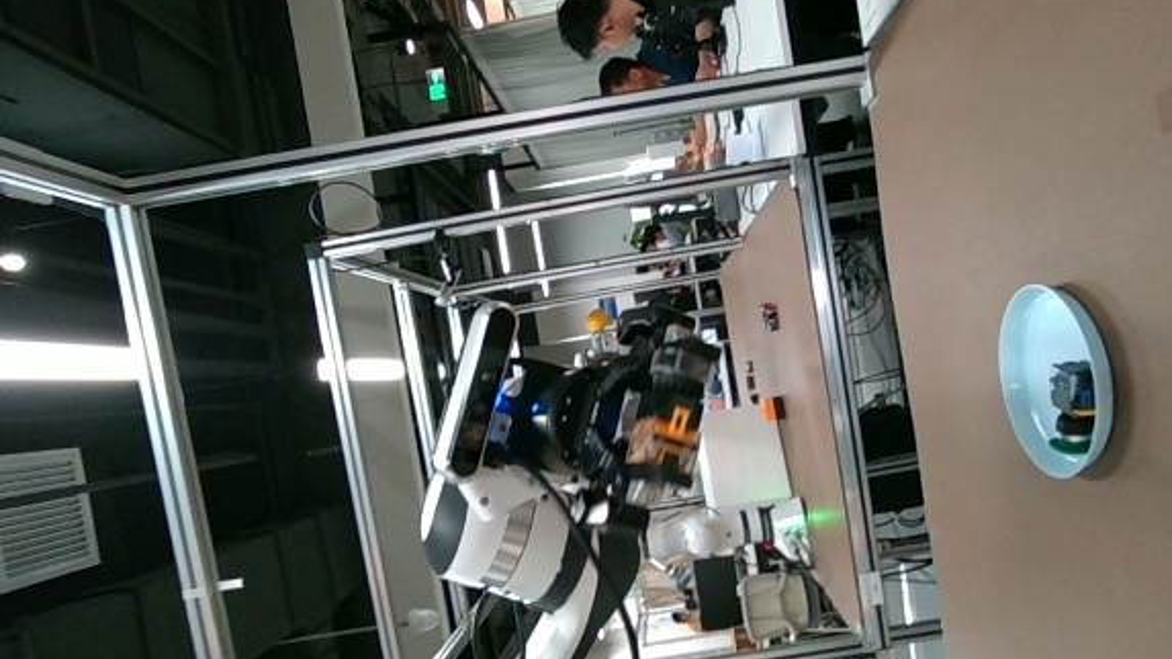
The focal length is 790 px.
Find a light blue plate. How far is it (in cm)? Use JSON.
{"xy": [1048, 328], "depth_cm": 74.5}
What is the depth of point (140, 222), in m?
1.21
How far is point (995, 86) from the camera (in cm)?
79.2
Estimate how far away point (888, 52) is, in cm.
109.0
